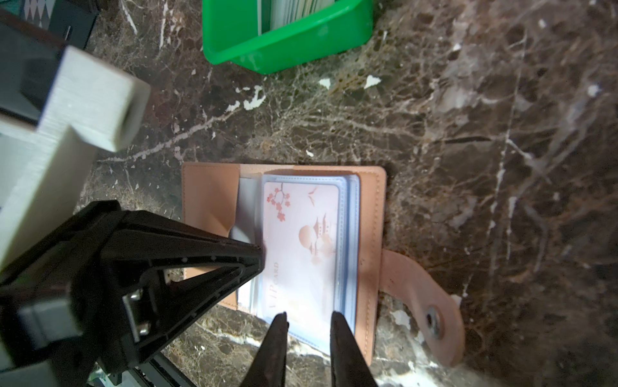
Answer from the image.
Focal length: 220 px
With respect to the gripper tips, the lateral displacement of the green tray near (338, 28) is 0.6 inches right.
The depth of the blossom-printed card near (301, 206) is 5.2 inches.
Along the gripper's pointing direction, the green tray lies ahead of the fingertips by 2.5 inches.
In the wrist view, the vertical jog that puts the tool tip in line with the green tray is 4.3 inches up.
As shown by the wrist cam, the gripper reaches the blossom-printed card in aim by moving up.
